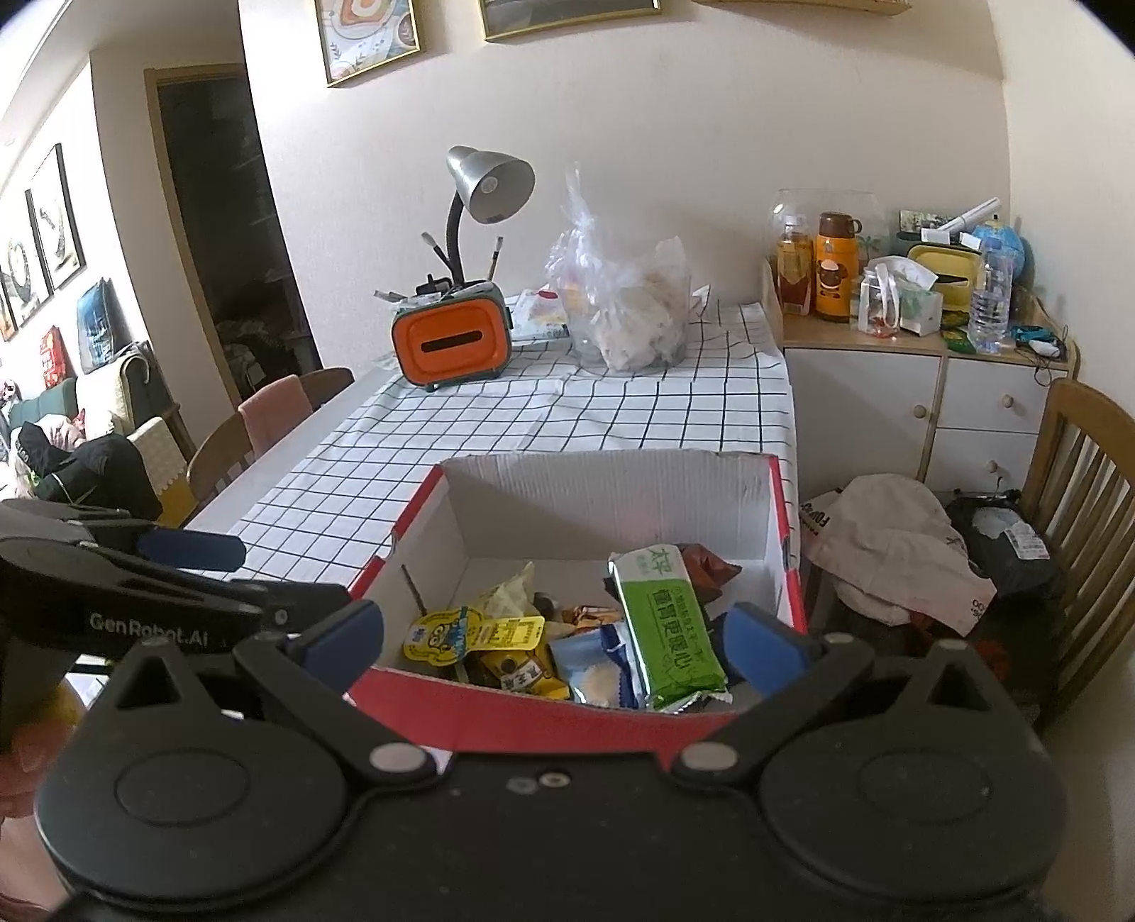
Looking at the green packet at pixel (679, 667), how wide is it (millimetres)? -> 43 mm
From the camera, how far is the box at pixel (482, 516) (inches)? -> 18.4 in
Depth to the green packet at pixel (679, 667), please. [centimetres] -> 27.7 cm
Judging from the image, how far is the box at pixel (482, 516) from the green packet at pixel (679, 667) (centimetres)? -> 24.5 cm
